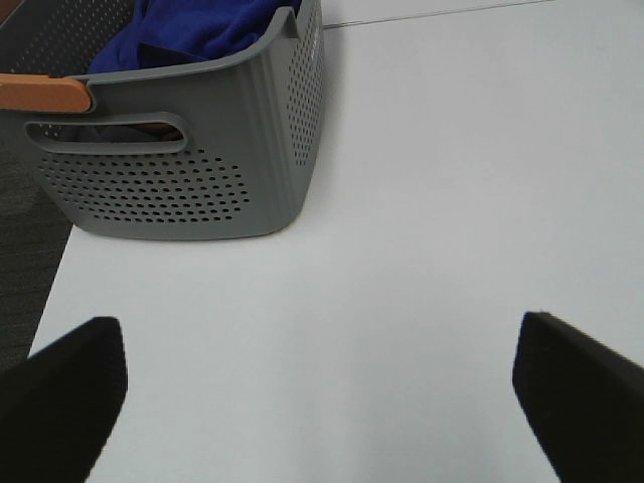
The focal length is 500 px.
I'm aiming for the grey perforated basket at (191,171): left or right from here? Left
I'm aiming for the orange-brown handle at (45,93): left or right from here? Left
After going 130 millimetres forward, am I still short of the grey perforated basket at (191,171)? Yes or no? Yes
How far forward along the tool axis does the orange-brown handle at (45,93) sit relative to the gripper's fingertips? 230 millimetres
